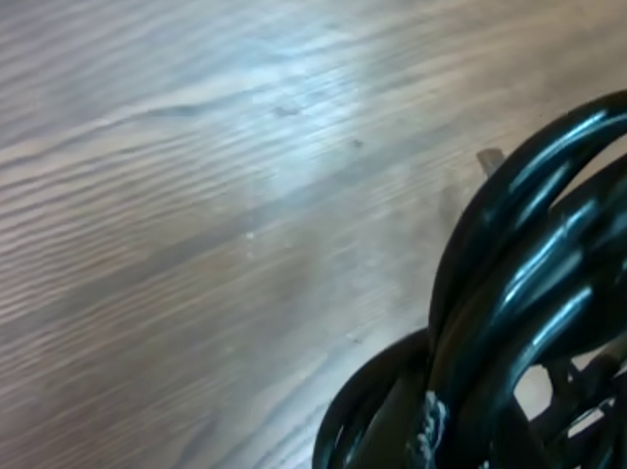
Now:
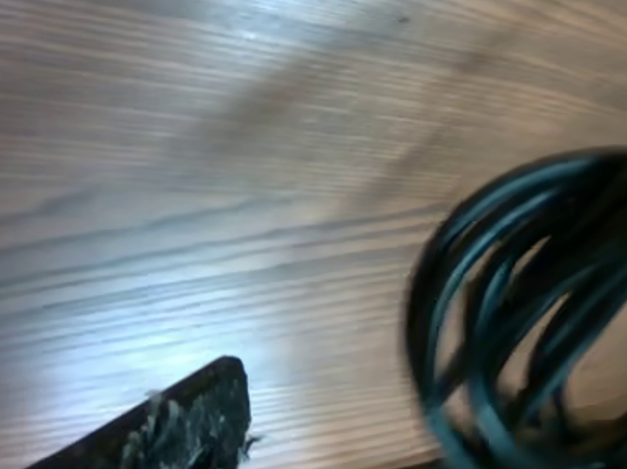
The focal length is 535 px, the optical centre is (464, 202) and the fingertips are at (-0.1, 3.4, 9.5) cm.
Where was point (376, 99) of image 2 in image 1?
[373, 218]
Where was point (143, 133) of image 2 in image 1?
[218, 356]
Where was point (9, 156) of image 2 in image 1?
[142, 430]
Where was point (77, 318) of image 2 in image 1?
out of view
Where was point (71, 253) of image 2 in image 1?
out of view
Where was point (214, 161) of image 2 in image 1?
[280, 345]
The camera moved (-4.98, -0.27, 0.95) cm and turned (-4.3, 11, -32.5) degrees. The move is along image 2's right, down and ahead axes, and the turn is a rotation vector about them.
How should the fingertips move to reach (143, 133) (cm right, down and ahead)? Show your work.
Same point in image 1: (218, 356)
Lens distortion: small
Corrected for the turn = (218, 356) rotated by (4.3, -11, 32.5) degrees = (47, 128)
Parallax in x = 47 - 143 = -96 px
Pixels from centre = 47 - 464 = -417 px
Depth = (focal length · move right - pixels from centre · move ahead) / parallax = (535 · (-4.98) - (-417) · 0.95) / (-96) = (-2664.3 - (-396.15)) / (-96) = -2268.15 / (-96) = 23.6 cm
Right of the camera ≈ -14.4 cm
Down from the camera ≈ -3.1 cm
From the fingertips = (right, down, depth) - fingertips = (-14.4, -3.1, 23.6) - (-0.1, 3.4, 9.5) = (-14.3, -6.5, 14.1) cm
Is that point where the fingertips would close? no
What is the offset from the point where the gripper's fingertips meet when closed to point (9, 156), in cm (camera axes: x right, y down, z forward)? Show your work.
Same point in image 1: (142, 430)
Lens distortion: small
Corrected for the turn = (142, 430) rotated by (4.3, -11, 32.5) degrees = (-84, 151)
Parallax in x = -84 - 9 = -93 px
Pixels from centre = -84 - 464 = -548 px
Depth = (focal length · move right - pixels from centre · move ahead) / parallax = (535 · (-4.98) - (-548) · 0.95) / (-93) = (-2664.3 - (-520.6)) / (-93) = -2143.7 / (-93) = 23.1 cm
Right of the camera ≈ -20.0 cm
Down from the camera ≈ -2.0 cm
From the fingertips = (right, down, depth) - fingertips = (-20.0, -2.0, 23.1) - (-0.1, 3.4, 9.5) = (-19.9, -5.4, 13.6) cm
Is that point where the fingertips would close? no
